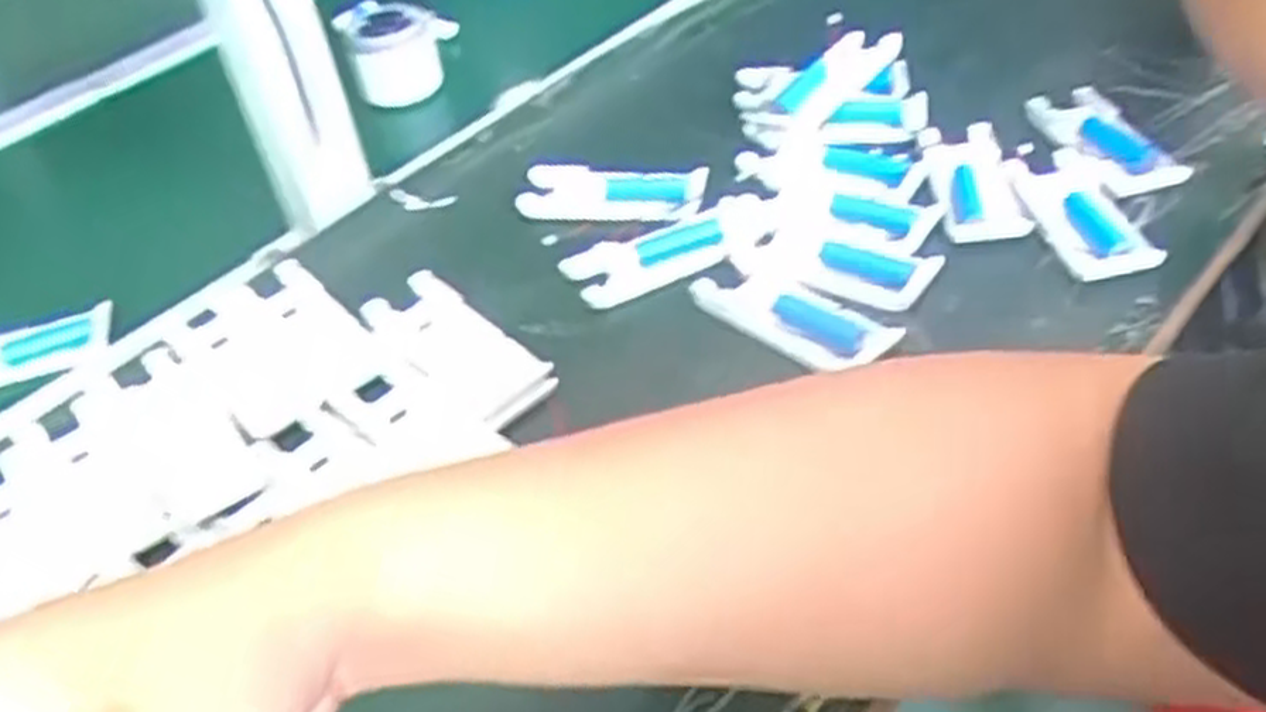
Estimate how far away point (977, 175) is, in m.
0.596
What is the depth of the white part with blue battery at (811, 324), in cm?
54.8
